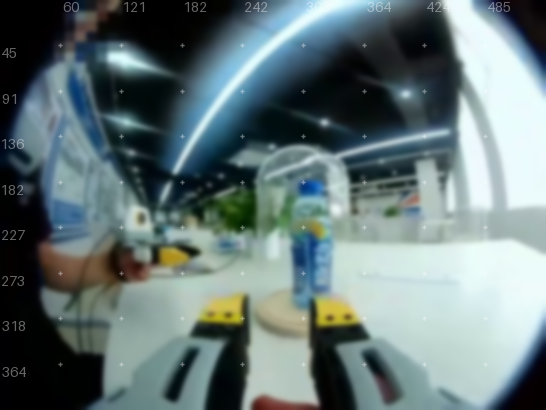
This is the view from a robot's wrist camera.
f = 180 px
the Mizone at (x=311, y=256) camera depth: 0.26 metres
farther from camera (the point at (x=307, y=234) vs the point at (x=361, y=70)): the point at (x=361, y=70)
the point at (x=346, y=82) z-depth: 2.06 metres
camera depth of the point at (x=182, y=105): 2.33 metres
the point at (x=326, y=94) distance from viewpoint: 2.38 metres
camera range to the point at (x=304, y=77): 2.07 metres
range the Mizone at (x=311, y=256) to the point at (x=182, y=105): 3.23 metres
